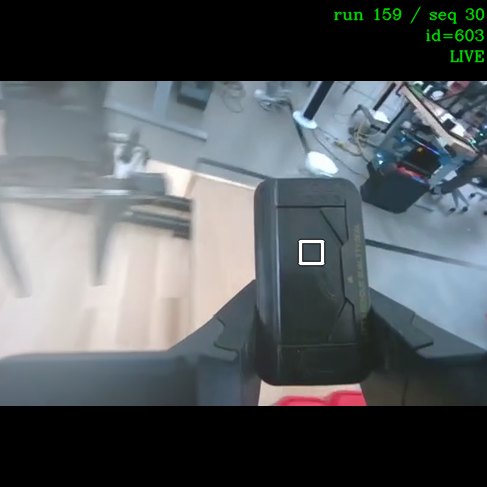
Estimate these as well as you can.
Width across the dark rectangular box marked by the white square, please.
The width across the dark rectangular box marked by the white square works out to 3.2 centimeters.
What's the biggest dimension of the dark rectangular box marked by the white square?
The physical length of the dark rectangular box marked by the white square comes to roughly 5.8 centimeters.
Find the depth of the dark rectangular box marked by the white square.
The distance from the camera to the dark rectangular box marked by the white square is 8.4 centimeters.
